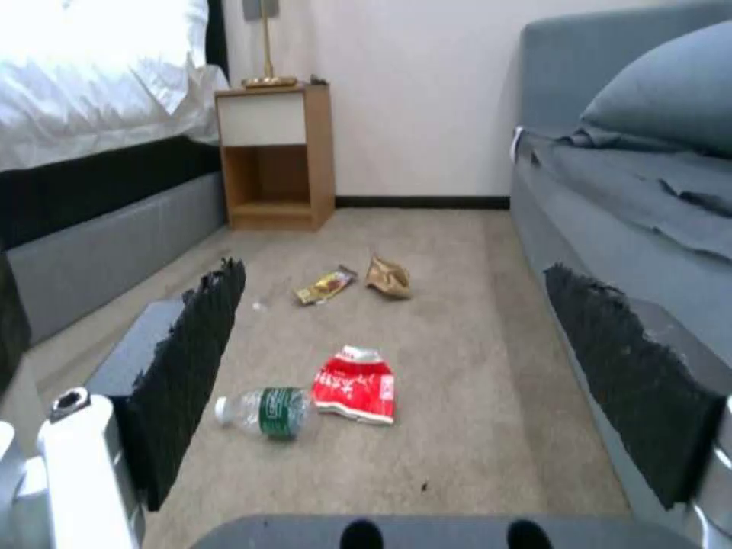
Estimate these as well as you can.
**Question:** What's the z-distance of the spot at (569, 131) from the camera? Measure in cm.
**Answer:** 95.3 centimeters

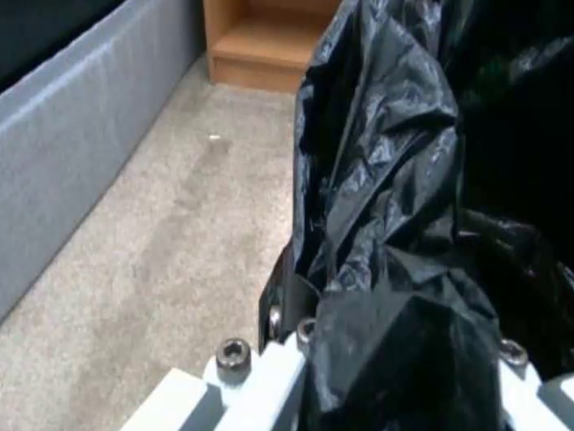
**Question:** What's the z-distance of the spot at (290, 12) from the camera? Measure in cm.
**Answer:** 113.7 centimeters

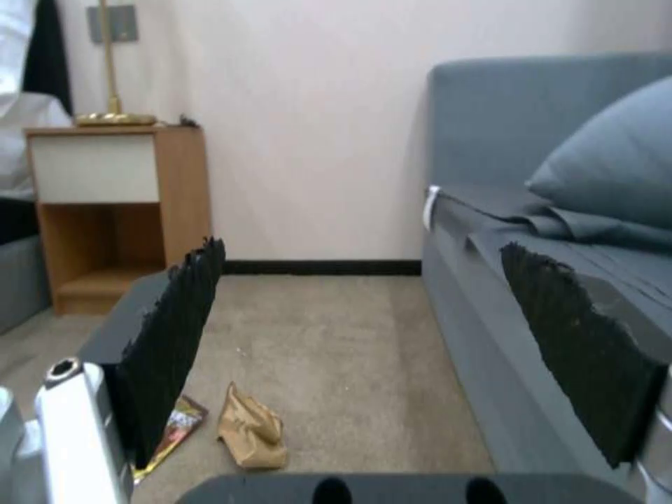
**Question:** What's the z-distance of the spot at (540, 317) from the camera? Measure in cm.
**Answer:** 10.5 centimeters

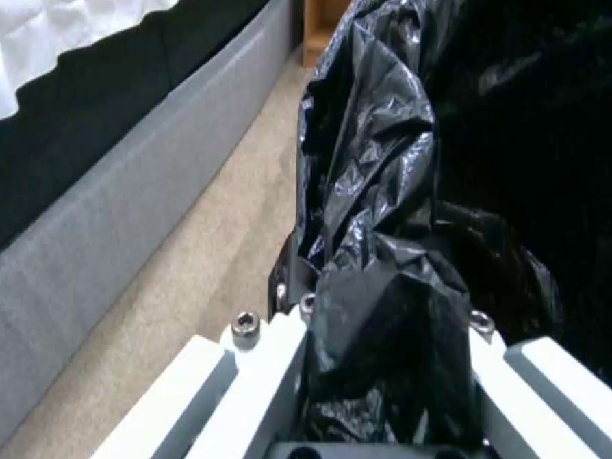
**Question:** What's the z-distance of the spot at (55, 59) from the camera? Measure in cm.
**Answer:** 35.6 centimeters

